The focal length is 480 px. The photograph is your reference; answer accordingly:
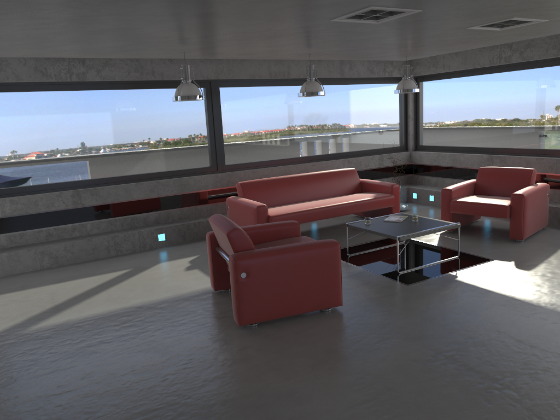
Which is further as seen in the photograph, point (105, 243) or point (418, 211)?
point (418, 211)

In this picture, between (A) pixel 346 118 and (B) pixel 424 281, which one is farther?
(A) pixel 346 118

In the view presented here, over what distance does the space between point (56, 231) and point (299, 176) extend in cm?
370

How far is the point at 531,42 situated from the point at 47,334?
768 centimetres

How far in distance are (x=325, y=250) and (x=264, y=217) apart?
2.28m

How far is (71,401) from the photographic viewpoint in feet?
10.8

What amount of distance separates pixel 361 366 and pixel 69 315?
9.81ft

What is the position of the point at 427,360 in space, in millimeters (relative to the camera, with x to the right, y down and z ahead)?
(1090, 1110, 3585)

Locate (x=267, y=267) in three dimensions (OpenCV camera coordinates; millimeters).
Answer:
(-112, 499, 4231)

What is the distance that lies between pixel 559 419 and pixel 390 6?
3.13 meters

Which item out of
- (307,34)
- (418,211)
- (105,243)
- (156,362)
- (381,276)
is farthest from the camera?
(418,211)

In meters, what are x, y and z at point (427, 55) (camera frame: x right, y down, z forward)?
(2.34, -2.44, 7.67)

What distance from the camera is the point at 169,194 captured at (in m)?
7.55

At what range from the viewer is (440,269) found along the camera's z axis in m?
5.58

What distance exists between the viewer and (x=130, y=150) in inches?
288

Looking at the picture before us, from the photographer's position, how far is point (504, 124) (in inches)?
325

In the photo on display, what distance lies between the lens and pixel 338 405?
309cm

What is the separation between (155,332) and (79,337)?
683 mm

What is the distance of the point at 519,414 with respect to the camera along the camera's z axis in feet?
9.50

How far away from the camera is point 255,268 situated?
13.8 ft

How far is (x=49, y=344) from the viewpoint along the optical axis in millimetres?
4210

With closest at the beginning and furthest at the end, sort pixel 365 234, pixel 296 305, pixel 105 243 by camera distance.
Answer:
pixel 296 305
pixel 105 243
pixel 365 234

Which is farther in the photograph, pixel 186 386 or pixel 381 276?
pixel 381 276
